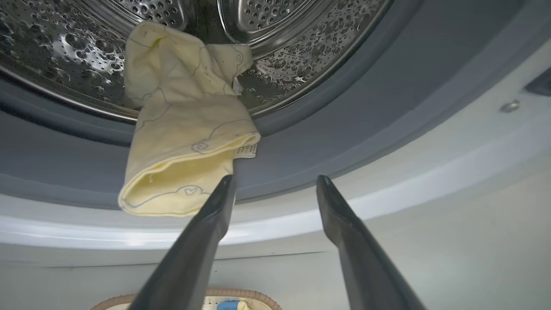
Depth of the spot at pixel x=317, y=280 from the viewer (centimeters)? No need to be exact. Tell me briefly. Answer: About 48 centimeters.
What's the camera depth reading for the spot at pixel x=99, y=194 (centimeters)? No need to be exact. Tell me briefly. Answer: Close to 16 centimeters.
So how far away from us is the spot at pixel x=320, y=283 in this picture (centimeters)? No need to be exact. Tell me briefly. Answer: Roughly 48 centimeters from the viewpoint.
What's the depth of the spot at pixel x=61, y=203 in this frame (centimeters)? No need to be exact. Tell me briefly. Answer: About 16 centimeters.
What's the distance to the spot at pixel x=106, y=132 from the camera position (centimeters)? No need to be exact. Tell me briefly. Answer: Around 18 centimeters.
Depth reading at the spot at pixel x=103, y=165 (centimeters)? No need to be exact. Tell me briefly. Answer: Roughly 16 centimeters from the viewpoint.
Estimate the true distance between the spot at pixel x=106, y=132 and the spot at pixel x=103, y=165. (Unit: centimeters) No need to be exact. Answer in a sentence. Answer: My estimate is 4 centimeters.
